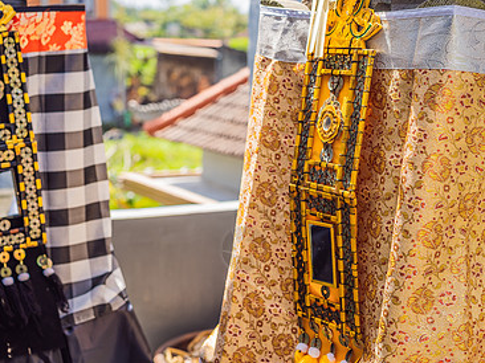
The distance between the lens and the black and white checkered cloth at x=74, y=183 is 2.47 m.
